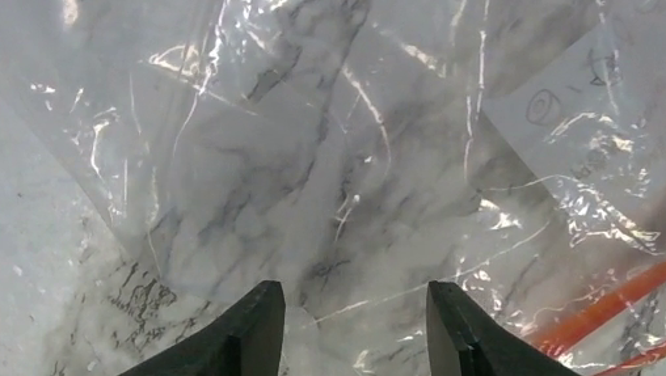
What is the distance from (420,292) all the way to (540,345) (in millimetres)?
52

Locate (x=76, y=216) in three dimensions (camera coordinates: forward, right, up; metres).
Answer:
(0.178, -0.077, -0.009)

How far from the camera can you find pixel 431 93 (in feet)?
0.575

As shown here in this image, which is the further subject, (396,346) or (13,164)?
(396,346)

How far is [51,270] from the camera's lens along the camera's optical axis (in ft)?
0.597

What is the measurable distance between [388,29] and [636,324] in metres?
0.142

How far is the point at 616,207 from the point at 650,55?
5.1 centimetres

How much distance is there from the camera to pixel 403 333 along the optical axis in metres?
0.196

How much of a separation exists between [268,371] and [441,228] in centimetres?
8.3

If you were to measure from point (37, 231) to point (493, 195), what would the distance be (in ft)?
0.469

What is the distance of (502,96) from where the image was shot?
177 millimetres

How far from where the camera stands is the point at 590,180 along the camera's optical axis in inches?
7.31

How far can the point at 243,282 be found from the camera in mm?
187

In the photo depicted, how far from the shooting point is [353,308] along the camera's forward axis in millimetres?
192

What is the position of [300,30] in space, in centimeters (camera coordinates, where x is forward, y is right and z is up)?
(16.9, -0.9, 4.5)

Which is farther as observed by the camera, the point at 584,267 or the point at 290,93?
the point at 584,267

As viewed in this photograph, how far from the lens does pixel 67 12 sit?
0.164 meters

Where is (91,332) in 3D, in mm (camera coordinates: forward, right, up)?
(188, -78, -47)

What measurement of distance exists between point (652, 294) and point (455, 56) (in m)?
0.116

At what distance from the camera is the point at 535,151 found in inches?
7.17
